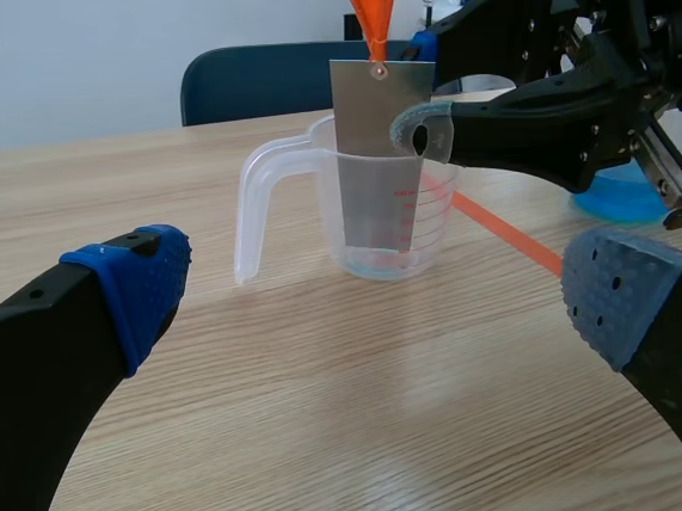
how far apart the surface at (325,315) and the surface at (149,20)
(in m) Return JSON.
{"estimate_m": 1.219}
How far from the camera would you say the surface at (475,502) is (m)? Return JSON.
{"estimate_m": 0.172}
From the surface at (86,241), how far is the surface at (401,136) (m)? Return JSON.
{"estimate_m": 0.264}
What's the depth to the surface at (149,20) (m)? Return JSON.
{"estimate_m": 1.186}
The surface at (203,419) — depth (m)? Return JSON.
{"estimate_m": 0.204}
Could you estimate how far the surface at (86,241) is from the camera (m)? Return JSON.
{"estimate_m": 0.341}
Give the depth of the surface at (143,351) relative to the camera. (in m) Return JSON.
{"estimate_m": 0.098}
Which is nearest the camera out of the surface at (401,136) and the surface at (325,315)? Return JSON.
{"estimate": "surface at (401,136)"}
